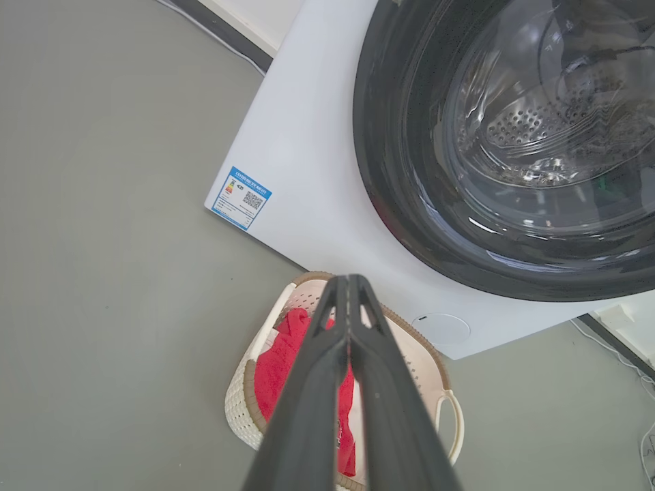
- How far away does the surface at (x=233, y=457) sit from the point where this was shot? Round it. Spell it out.
- Sixteen inches.
- Nearer to camera: the surface at (x=569, y=34), or the surface at (x=205, y=448)?
- The surface at (x=569, y=34).
- What's the z-distance of the surface at (x=151, y=164) from the camera? Round it. Spell it out.
- Twenty-two inches.
- The surface at (x=63, y=37) is how far from the camera? Round it. Spell it out.
- Twenty-three inches.
- Say the depth of the surface at (x=24, y=436). Round it. Spell it out.
- Thirteen inches.
- depth of the surface at (x=335, y=63)
Round it. Spell it out.
- Thirteen inches.
